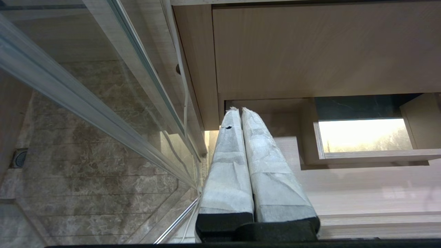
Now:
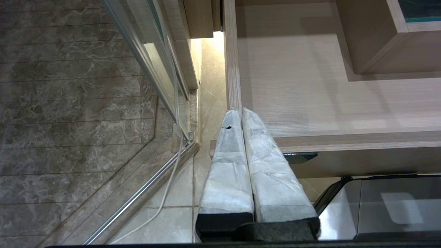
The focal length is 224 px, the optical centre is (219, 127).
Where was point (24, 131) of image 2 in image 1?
[86, 182]
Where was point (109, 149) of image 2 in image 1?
[147, 197]
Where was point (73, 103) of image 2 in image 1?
[119, 161]
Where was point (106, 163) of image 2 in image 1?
[145, 207]
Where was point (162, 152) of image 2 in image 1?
[184, 200]
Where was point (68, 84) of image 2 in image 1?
[113, 146]
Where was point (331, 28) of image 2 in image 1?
[295, 132]
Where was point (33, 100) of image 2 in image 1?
[90, 158]
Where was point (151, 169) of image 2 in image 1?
[176, 212]
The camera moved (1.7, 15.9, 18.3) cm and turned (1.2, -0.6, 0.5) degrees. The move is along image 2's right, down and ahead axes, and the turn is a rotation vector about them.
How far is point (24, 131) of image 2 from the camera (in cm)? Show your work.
In image 1: (86, 182)
Lens distortion: small
Without the rotation = (86, 182) rotated by (-1.2, 0.6, -0.5) degrees = (89, 188)
Disparity in x = 89 - 24 = 65 px
Pixels from centre = 89 - 219 = -130 px
Depth = (focal length × move right - pixels from centre × move ahead) / disparity = (224 × 1.7 - (-130) × 18.3) / 65 = (380.8 - (-2379)) / 65 = 2759.8 / 65 = 42.5 cm
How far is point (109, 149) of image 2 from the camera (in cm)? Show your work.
In image 1: (147, 197)
Lens distortion: small
Without the rotation = (147, 197) rotated by (-1.2, 0.6, -0.5) degrees = (150, 203)
Disparity in y = 203 - 149 = 54 px
Pixels from centre = 203 - 127 = 76 px
Depth = (focal length × move down - pixels from centre × move ahead) / disparity = (224 × 15.9 - 76 × 18.3) / 54 = (3561.6 - 1390.8) / 54 = 2170.8 / 54 = 40.2 cm
